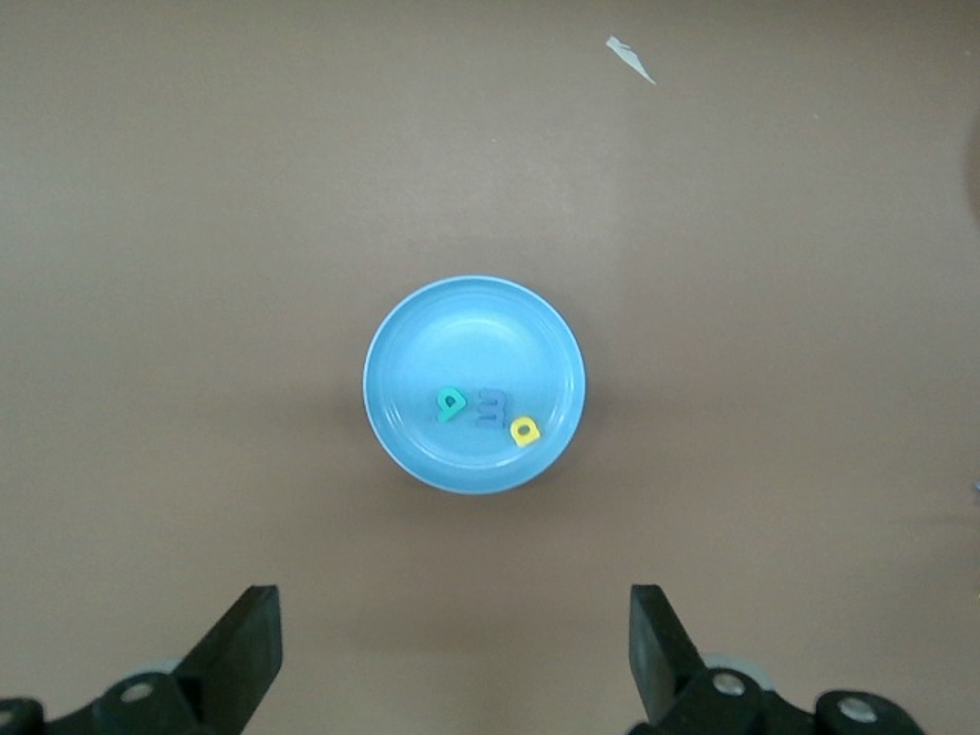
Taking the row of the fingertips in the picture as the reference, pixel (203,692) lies below it.
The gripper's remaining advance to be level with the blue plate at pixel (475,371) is 38.6 centimeters.
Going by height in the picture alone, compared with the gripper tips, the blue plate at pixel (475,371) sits higher.
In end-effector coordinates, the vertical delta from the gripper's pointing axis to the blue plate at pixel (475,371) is 3.1 centimeters up.
